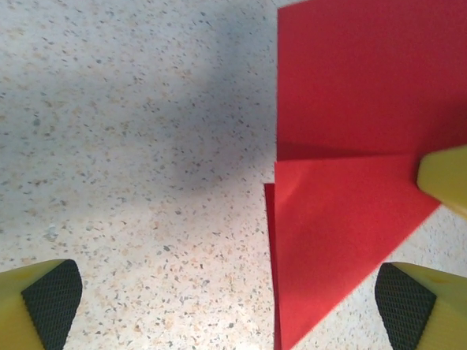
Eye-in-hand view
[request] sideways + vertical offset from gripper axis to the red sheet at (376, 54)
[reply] 76 mm right and 52 mm up.
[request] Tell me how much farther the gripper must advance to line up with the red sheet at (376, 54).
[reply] 99 mm forward.
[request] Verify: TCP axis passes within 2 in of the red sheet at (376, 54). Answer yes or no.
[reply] No
